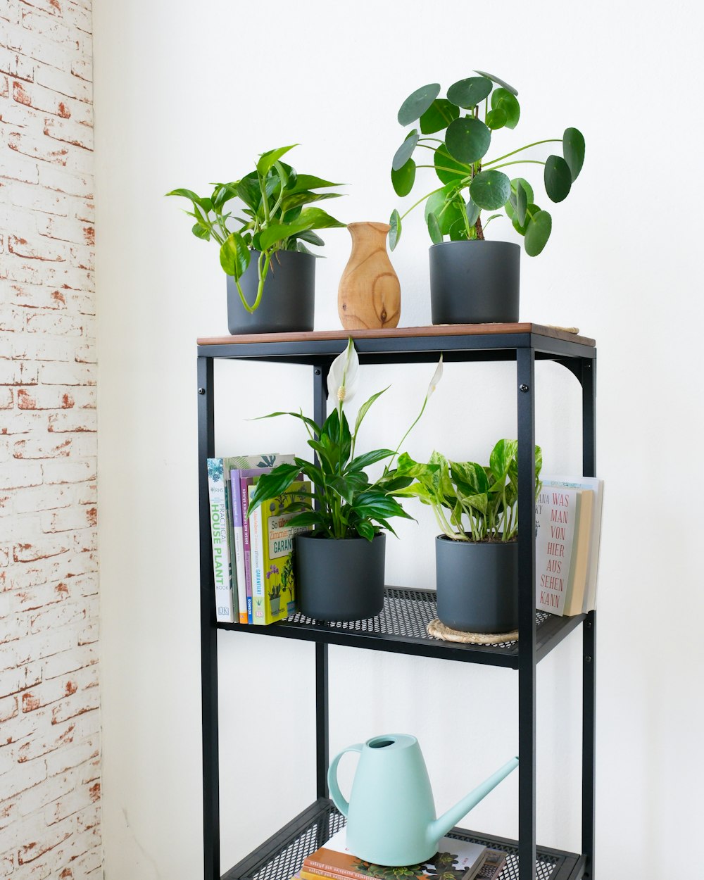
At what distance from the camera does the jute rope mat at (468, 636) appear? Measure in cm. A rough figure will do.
183 cm from the camera.
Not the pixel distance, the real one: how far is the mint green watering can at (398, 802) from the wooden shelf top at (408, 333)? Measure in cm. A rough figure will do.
70 cm or so.
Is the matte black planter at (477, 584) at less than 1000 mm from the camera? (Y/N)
N.
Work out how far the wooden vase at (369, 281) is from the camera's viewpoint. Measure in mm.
Looks like 1982 mm.
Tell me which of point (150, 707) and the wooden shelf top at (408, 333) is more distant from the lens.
The more distant is point (150, 707).
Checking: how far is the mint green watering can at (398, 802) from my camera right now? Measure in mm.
Its depth is about 1907 mm.
